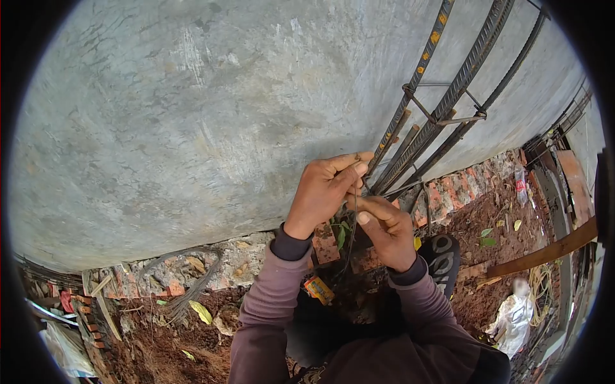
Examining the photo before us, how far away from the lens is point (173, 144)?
193 mm

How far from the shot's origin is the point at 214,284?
0.604 m

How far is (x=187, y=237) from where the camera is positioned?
50.2 centimetres

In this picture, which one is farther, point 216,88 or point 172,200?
point 172,200

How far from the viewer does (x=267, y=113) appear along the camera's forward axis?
212mm

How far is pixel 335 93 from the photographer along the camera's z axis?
212mm

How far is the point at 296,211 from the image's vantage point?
25.3cm

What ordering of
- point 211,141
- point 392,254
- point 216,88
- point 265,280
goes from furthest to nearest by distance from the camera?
1. point 265,280
2. point 392,254
3. point 211,141
4. point 216,88

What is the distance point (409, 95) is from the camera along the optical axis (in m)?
0.184

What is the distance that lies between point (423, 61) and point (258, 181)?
0.320 m

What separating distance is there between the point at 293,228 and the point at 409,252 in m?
0.172

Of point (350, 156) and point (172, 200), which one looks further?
point (172, 200)

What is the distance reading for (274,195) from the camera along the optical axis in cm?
43.8

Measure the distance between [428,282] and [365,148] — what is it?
0.880ft

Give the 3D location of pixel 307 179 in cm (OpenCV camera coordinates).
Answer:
(-0.3, -2.2, 25.1)

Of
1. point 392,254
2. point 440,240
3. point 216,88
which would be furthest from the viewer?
point 440,240

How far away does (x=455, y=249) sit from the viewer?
368 millimetres

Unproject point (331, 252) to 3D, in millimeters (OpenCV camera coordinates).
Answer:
(75, 195, 671)

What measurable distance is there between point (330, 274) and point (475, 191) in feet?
2.768

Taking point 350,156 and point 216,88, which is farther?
point 350,156

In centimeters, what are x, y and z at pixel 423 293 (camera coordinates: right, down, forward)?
(19.5, 16.6, 26.9)

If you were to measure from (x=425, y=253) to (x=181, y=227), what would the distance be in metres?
0.616

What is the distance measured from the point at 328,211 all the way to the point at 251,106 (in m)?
0.157
